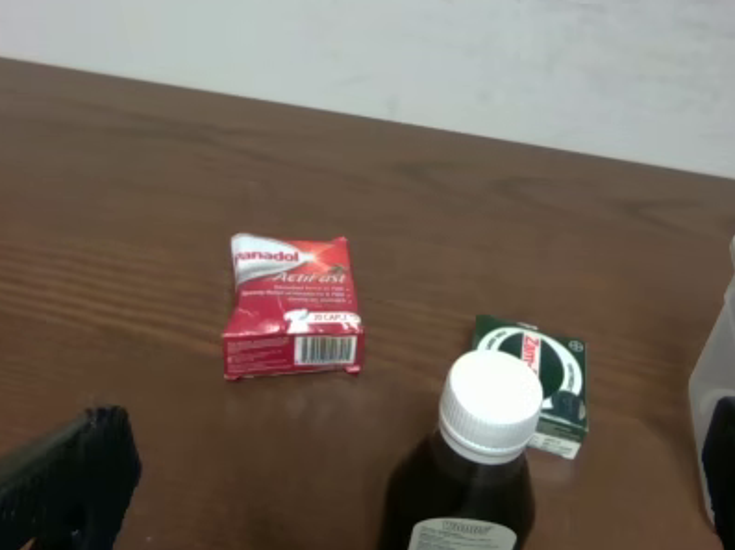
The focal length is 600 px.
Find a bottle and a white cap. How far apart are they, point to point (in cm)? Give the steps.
Bottle: pixel (461, 489), depth: about 18.5 cm
White cap: pixel (489, 406), depth: about 17.4 cm
Offset in the image plane: about 3.0 cm
Depth offset = 18.5 - 17.4 = 1.1 cm
Distance = sqrt(offset in the image plane^2 + depth offset^2) = sqrt(3.0^2 + 1.1^2) = 3.2 cm
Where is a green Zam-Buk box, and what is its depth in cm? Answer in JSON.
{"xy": [552, 354], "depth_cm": 31.7}
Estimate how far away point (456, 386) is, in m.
0.178
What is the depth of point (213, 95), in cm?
62.0
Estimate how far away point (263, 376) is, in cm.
31.4
